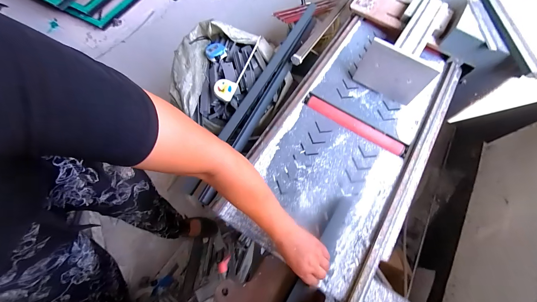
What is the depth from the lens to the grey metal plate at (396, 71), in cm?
65.9
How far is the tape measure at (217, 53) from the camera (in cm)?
84.4
